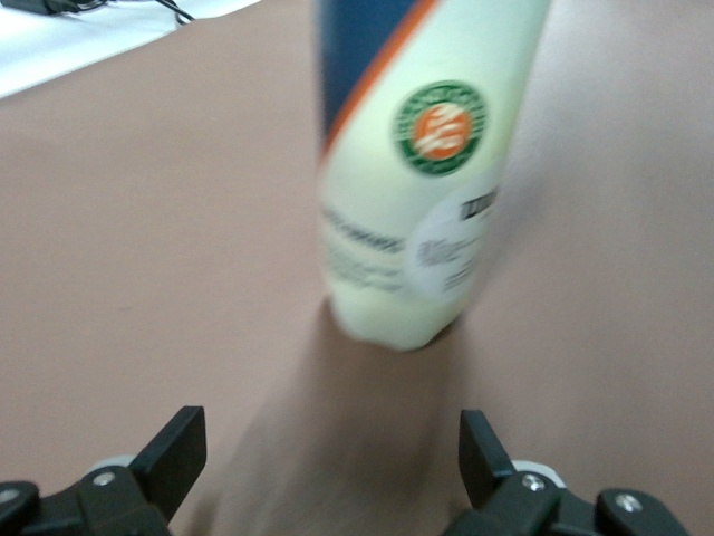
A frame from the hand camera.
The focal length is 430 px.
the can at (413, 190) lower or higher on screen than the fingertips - Higher.
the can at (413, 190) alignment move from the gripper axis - Right: 2.7 cm, up: 9.0 cm.
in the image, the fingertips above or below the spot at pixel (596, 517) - Above.
